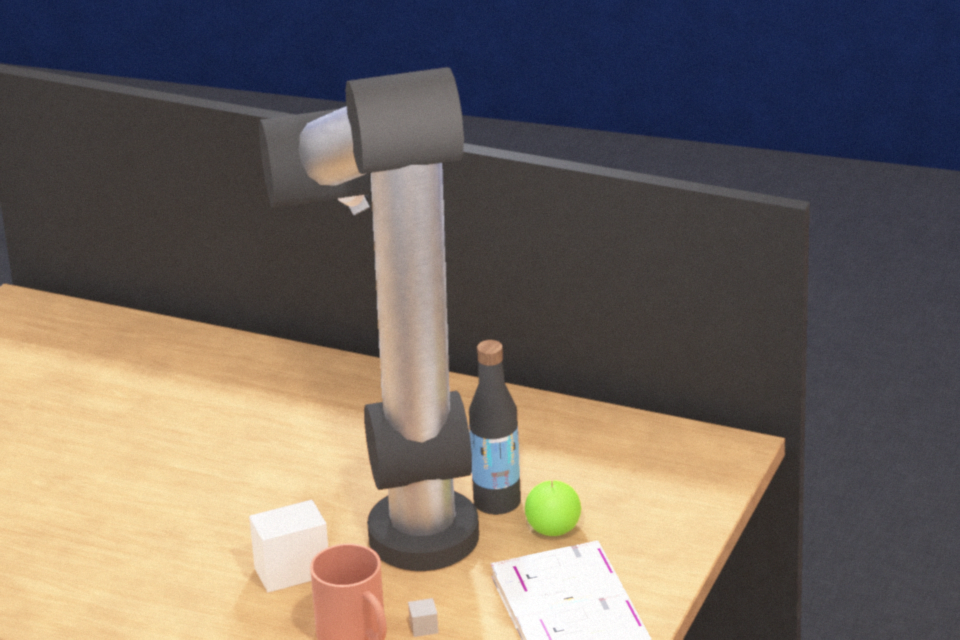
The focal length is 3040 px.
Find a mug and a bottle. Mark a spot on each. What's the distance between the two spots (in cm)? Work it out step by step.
Mug: at (348, 593), depth: about 351.6 cm
Bottle: at (494, 437), depth: about 371.4 cm
Difference across the image: about 24.2 cm
Depth difference = 371.4 - 351.6 = 19.8 cm
Total distance = sqrt(difference across the image^2 + depth difference^2) = sqrt(24.2^2 + 19.8^2) = 31.3 cm
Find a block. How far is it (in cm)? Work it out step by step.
Position in the image: (287, 544)
Edge pixels: (280, 508), (300, 583)
Span in the image = sqrt((300 - 280)^2 + (583 - 508)^2) = 78 px
True span: about 9.5 cm
Depth = focal length * true span / span in the image = 3040 * 9.5 / 78 = 370.3 cm
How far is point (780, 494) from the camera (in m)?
3.988
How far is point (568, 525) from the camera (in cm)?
370.9
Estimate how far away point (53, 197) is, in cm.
421.0
